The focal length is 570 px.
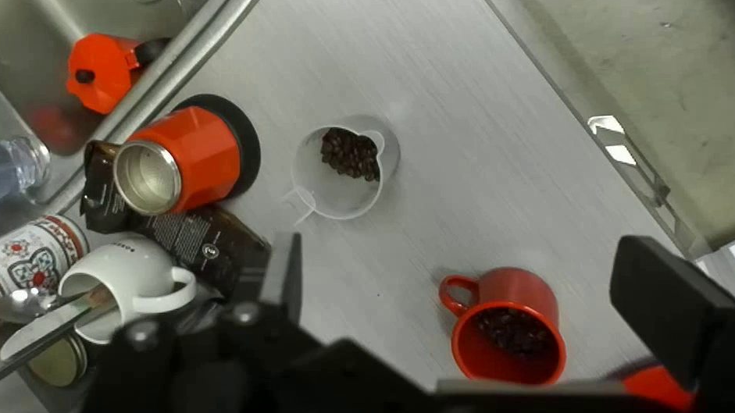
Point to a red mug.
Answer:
(510, 284)

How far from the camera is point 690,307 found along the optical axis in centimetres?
13.1

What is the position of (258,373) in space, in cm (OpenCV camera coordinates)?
(-2.0, 3.0, 10.3)

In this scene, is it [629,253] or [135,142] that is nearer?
[629,253]

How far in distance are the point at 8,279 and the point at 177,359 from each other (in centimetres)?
60.5

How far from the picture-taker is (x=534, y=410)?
0.312ft

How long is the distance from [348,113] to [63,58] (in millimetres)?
457

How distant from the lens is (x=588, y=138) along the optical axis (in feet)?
1.656

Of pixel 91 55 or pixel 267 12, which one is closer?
pixel 267 12

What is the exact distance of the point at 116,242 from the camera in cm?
61.0

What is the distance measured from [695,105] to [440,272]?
3.462 ft

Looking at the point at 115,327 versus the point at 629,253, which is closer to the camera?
the point at 629,253

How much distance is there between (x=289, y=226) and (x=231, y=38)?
21.2cm

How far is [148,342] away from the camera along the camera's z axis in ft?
0.335

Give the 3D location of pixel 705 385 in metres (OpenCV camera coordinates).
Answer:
(0.054, 0.028, 0.094)

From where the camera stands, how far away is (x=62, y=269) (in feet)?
2.167

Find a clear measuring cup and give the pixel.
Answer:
[315,183]

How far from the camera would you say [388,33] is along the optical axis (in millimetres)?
532

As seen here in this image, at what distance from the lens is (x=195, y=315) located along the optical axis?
0.607 meters
